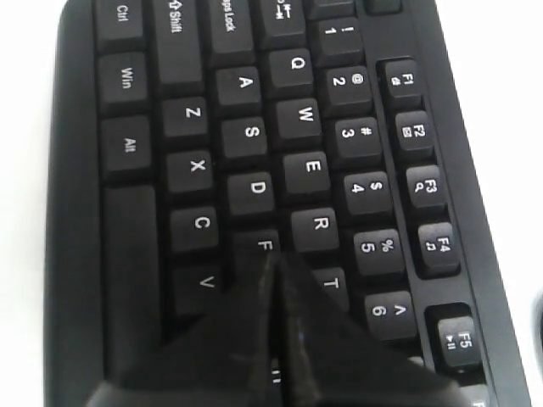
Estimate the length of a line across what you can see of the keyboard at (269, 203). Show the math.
Real span ≈ 14.2 cm
Opposite edges: (48, 203), (481, 203)
Apparent span = 481 − 48 = 433 px
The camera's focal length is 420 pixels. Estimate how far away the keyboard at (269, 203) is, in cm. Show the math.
Depth = focal length × real span / apparent span = 420 × 14.2 / 433 = 13.8 cm
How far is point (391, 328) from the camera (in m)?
0.126
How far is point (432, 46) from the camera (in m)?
0.152
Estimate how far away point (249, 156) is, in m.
0.138
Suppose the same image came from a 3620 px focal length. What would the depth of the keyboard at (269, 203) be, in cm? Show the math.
Depth = focal length × real span / apparent span = 3620 × 14.2 / 433 = 118.7 cm
